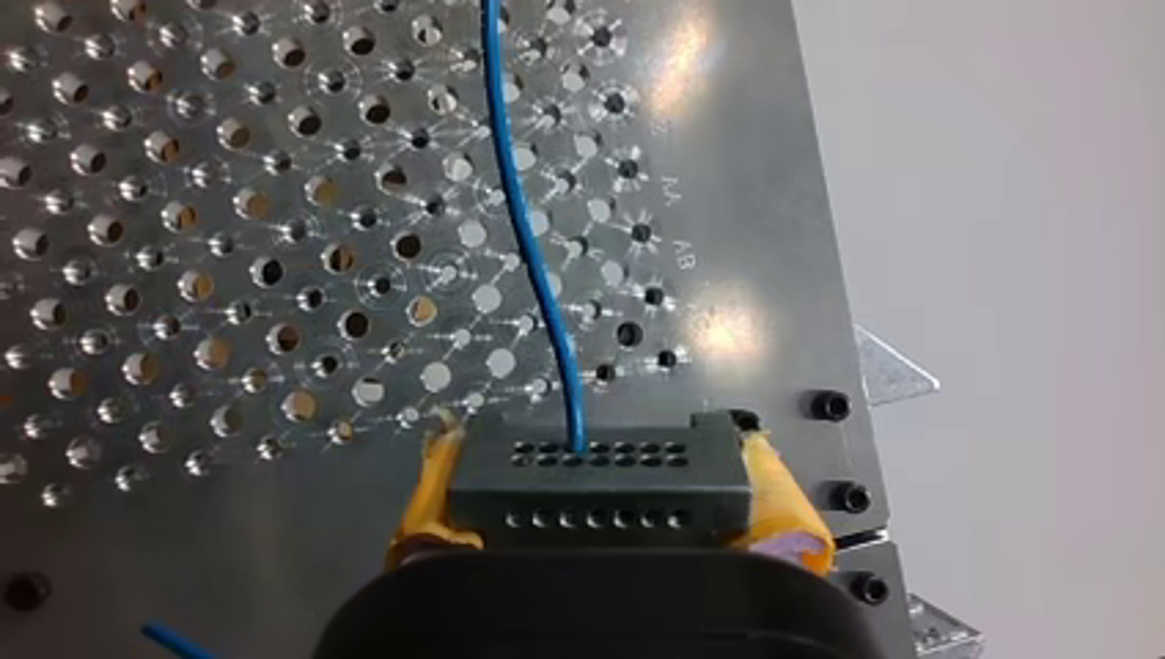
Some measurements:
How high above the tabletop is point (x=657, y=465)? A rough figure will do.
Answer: It's 14 cm up.
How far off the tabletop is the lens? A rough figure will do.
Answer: The camera is at 25 cm.
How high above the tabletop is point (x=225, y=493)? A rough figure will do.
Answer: Its height is 0 cm.
